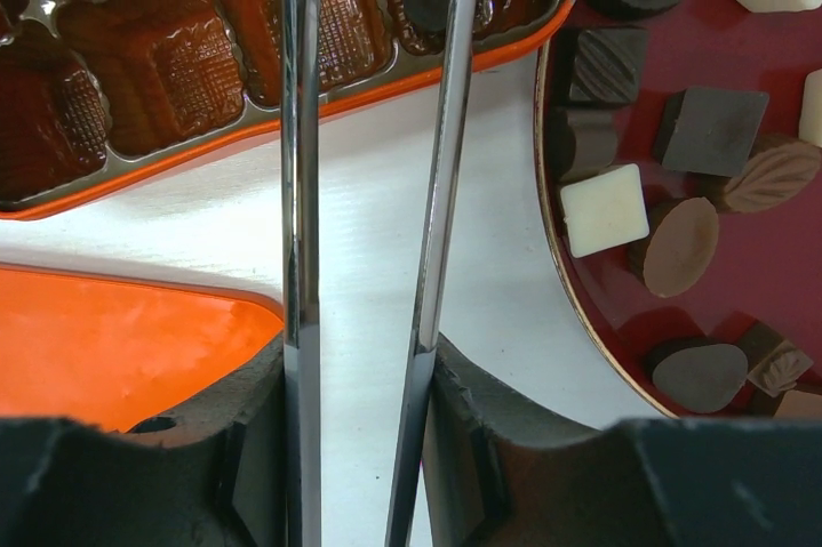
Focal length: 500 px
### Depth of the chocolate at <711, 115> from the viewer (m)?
About 0.160 meters.

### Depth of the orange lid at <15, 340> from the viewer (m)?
About 0.214 meters.

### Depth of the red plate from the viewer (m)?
About 0.193 meters.

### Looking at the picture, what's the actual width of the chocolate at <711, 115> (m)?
About 0.030 meters.

